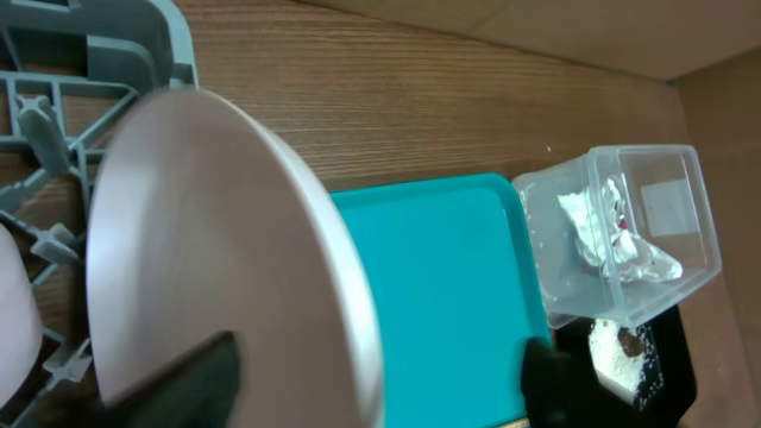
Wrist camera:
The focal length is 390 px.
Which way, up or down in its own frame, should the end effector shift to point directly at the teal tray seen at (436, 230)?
Down.

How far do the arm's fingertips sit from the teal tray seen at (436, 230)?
About 29.8 cm.

